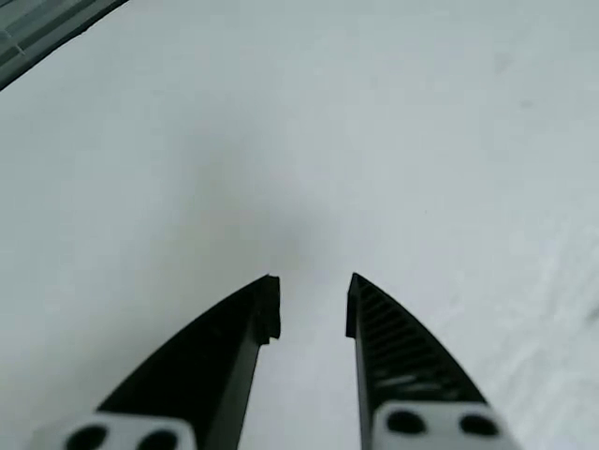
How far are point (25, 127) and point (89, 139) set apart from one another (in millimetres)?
53

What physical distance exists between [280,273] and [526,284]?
12.5 cm

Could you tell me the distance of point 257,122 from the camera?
0.913 ft

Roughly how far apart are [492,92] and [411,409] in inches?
9.68

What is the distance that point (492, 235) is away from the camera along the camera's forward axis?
0.742 feet

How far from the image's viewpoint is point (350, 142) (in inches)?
10.37

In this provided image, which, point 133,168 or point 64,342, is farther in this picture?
point 133,168

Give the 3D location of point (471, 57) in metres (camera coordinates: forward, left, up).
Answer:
(0.284, -0.115, 0.112)

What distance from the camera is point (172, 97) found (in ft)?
0.973

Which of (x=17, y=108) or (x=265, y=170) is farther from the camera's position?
(x=17, y=108)

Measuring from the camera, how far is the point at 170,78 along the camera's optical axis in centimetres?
30.5

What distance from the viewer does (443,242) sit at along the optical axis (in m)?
0.227

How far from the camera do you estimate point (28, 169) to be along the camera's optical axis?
0.924ft

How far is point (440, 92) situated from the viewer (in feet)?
0.897

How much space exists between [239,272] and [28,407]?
12.4cm

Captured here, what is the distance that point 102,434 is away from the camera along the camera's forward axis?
0.239 ft

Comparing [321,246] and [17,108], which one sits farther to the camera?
[17,108]

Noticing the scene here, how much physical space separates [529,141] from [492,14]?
0.366ft

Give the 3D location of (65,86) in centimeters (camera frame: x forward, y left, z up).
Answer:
(31.3, 17.3, 10.2)

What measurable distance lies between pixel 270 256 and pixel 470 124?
0.147 metres

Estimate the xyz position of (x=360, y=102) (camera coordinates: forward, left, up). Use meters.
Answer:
(0.276, -0.040, 0.080)

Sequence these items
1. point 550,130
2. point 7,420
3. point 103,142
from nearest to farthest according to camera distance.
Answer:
point 7,420 → point 550,130 → point 103,142

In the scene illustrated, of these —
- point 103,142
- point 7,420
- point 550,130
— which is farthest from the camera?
point 103,142
